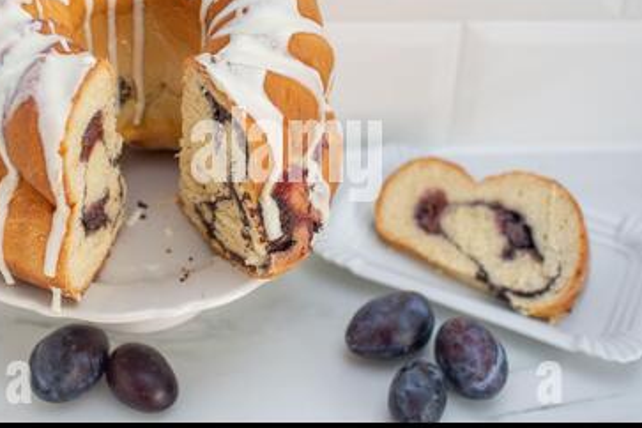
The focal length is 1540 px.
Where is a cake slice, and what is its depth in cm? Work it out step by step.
Position in the image: (490, 232)
Endpoints: (382, 188), (586, 271)
Span in the image = √((586 − 382)² + (271 − 188)²) = 220 px
True span ≈ 13.7 cm
Depth = focal length × true span ÷ span in the image = 1540 × 13.7 ÷ 220 = 95.9 cm
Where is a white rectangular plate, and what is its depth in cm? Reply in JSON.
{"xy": [598, 305], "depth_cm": 93.1}
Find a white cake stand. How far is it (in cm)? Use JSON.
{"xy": [135, 266], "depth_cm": 89.2}
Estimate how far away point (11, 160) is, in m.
0.838
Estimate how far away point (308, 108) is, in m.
0.870
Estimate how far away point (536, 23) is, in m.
1.021
